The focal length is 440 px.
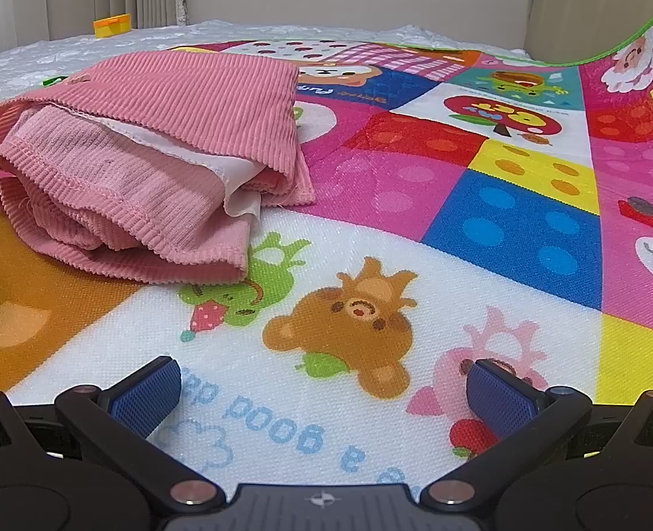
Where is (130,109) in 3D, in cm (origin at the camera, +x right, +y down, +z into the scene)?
(-10.6, -8.4, 20.9)

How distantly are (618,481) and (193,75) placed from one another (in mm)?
282

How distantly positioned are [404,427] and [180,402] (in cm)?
7.5

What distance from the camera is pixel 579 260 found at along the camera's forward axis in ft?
0.668

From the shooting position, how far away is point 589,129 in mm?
400

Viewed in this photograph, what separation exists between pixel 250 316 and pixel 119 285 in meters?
0.065

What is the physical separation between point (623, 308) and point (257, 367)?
0.169 m

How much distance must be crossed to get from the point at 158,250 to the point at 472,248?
0.484 feet

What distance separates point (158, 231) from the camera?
0.181 metres

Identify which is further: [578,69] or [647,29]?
[578,69]

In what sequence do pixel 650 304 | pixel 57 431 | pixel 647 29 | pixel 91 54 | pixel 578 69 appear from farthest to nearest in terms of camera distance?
1. pixel 91 54
2. pixel 578 69
3. pixel 647 29
4. pixel 650 304
5. pixel 57 431

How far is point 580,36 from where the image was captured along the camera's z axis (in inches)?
25.29

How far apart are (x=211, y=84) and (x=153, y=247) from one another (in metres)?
0.128

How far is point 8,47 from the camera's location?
1.350 meters

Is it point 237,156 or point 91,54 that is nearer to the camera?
point 237,156

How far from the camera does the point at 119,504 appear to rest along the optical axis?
0.050 meters

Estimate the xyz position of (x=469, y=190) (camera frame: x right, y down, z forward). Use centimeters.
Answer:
(8.7, -4.6, 25.5)

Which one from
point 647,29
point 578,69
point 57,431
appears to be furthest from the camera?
point 578,69

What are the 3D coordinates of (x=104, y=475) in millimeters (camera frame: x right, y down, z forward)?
(-34, 32, 56)

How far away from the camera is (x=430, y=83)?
511 millimetres

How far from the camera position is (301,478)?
0.119 metres

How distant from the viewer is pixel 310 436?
0.430ft

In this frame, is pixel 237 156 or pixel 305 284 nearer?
pixel 305 284
